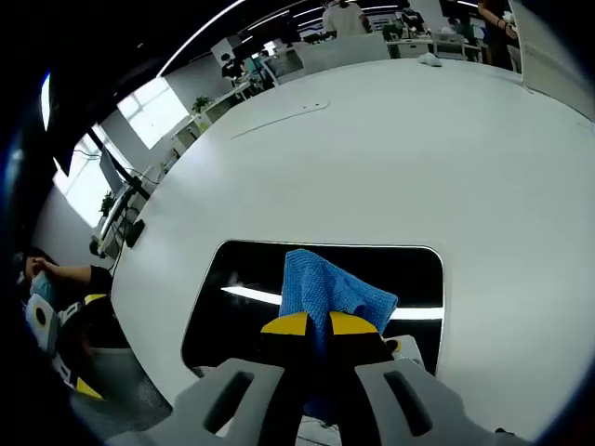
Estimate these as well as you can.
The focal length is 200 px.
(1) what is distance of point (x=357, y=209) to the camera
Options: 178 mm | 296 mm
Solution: 178 mm
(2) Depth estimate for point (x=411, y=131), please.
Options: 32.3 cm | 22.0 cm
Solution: 22.0 cm
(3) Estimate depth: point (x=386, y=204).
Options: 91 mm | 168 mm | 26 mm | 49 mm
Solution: 168 mm
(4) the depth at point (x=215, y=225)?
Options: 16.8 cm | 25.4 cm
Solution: 25.4 cm
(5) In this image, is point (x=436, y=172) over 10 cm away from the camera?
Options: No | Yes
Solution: Yes
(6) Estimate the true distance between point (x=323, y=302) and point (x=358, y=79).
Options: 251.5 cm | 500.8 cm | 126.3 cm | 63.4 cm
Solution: 63.4 cm
